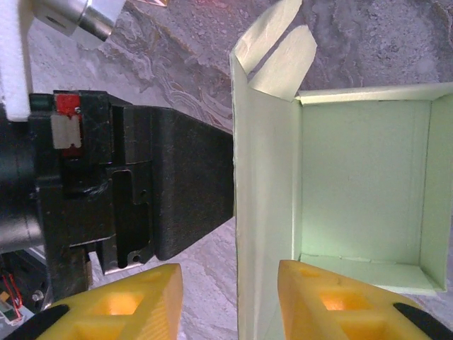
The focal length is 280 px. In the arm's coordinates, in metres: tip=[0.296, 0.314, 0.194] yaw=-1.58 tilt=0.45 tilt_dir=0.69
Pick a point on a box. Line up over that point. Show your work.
Box: pixel (343, 171)
Spot straight below the gripper: (284, 189)
Gap right in the image ≈ 0.052 m
Gap up in the image ≈ 0.017 m
Image right, in the arm's axes = (cos(yaw), sin(yaw)) = (cos(-1.58), sin(-1.58)) = (-0.009, -1.000)
Image up, in the arm's axes = (-sin(yaw), cos(yaw)) = (1.000, -0.009)
Move = gap right × image right + gap up × image up = 0.052 × (-0.009, -1.000) + 0.017 × (1.000, -0.009) = (0.017, -0.052) m
Target = tip + move = (0.296, 0.314) + (0.017, -0.052) = (0.313, 0.262) m
Distance to move = √(0.017² + (-0.052)²) = 0.055 m
Already lined up (within 0.02 m)? 0.055 ≥ 0.02, so no
